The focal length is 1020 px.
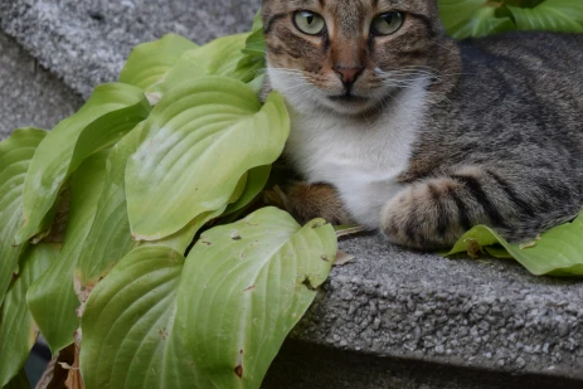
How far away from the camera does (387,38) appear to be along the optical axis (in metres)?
2.21

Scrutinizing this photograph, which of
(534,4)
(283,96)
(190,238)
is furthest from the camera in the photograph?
(534,4)

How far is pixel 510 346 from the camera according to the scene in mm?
1593

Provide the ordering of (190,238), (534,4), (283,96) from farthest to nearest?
1. (534,4)
2. (283,96)
3. (190,238)

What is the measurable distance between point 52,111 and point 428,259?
3.92 ft

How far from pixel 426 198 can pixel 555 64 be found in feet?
2.30

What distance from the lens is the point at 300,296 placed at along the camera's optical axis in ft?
5.52

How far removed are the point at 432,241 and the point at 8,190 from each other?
3.11 feet

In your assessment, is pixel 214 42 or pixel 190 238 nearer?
pixel 190 238

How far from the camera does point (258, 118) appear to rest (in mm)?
2085

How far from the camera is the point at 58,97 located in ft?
8.60

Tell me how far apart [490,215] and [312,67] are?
0.49m

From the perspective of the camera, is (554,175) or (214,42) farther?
(214,42)

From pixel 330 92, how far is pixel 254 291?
0.59 metres

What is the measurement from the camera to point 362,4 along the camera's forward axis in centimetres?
220

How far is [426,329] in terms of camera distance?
1626 mm

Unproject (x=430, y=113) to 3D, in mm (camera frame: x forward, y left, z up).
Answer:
(2233, -305, 178)

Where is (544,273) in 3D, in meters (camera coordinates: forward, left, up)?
(1.73, -0.44, -0.14)

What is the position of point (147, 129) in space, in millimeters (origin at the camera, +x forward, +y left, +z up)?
(2051, 285, 130)

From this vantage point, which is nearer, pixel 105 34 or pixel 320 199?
pixel 320 199

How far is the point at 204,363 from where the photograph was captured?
171 centimetres

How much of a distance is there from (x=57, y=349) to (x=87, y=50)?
82cm

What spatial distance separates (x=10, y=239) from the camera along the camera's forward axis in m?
2.19
